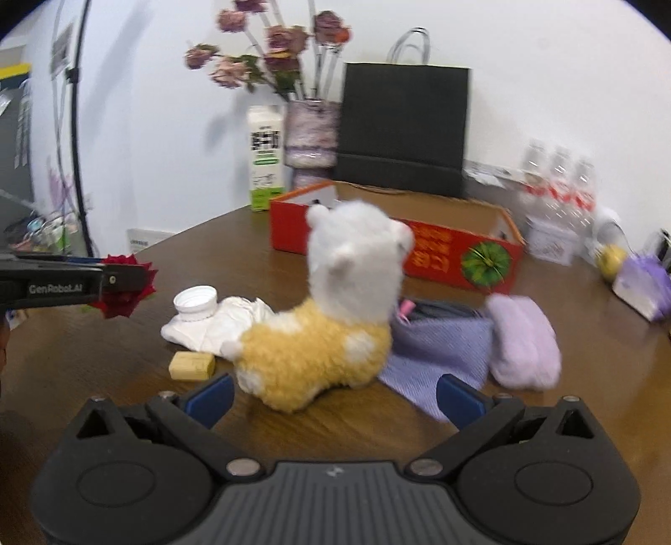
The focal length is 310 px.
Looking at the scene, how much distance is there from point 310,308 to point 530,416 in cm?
13.6

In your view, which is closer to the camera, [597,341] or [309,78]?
[597,341]

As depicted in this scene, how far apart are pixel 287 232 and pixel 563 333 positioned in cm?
36.5

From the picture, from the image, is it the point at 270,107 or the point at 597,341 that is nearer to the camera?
the point at 597,341

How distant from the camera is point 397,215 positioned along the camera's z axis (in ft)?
1.850

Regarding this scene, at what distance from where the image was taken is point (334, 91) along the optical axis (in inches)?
23.91

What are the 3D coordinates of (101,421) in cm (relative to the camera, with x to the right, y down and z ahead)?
(-6.9, 3.5, 6.7)

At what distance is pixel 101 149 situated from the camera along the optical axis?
960mm

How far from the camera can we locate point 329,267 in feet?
0.518

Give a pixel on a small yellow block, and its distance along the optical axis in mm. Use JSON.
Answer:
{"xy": [192, 364], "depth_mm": 204}

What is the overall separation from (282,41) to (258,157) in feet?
0.819

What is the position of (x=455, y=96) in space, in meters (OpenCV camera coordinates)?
(0.208, -0.362, 0.433)

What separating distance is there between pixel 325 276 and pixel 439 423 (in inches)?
4.66

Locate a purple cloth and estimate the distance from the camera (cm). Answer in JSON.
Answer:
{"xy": [436, 352], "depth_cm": 20.7}

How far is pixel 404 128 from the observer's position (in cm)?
50.6

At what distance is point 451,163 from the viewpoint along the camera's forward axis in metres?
0.498

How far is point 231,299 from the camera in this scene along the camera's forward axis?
11.21 inches

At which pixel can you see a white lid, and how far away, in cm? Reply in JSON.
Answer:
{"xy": [196, 300], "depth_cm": 25.4}

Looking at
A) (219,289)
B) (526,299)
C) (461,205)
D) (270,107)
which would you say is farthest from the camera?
(270,107)

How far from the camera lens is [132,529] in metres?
0.032

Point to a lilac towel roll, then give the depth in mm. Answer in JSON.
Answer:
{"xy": [524, 340], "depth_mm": 198}
